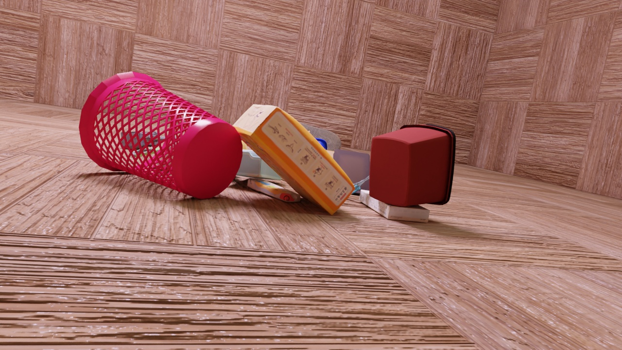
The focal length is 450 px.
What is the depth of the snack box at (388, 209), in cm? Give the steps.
Edges: (359, 199), (428, 219)
Actual size ≈ 13.8 cm
Apparent size = √((428 - 359)² + (219 - 199)²) = 72 px
Depth = focal length · actual size / apparent size = 450 · 13.8 / 72 = 86.2 cm
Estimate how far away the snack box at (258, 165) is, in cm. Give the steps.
Edges: (237, 172), (281, 179)
Actual size ≈ 9.2 cm
Apparent size = √((281 - 237)² + (179 - 172)²) = 45 px
Depth = focal length · actual size / apparent size = 450 · 9.2 / 45 = 92.0 cm
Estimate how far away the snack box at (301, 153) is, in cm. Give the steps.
Edges: (247, 109), (344, 202)
Actual size ≈ 23.0 cm
Apparent size = √((344 - 247)² + (202 - 109)²) = 134 px
Depth = focal length · actual size / apparent size = 450 · 23.0 / 134 = 77.2 cm
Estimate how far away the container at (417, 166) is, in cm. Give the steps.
Edges: (369, 166), (454, 166)
Actual size ≈ 15.7 cm
Apparent size = 454 - 369 = 85 px
Depth = focal length · actual size / apparent size = 450 · 15.7 / 85 = 83.1 cm
